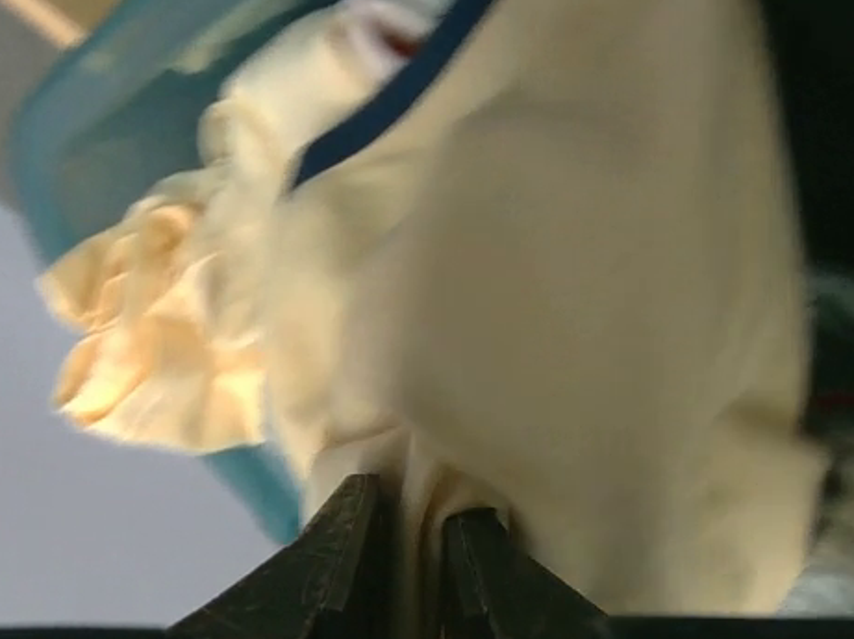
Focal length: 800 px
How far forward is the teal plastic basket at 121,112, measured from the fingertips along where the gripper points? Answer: The teal plastic basket at 121,112 is 3.9 in ahead.
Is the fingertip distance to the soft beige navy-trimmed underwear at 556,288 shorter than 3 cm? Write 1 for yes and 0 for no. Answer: 0
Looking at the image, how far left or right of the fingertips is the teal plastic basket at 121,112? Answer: I'd say 2.8 in to the left.
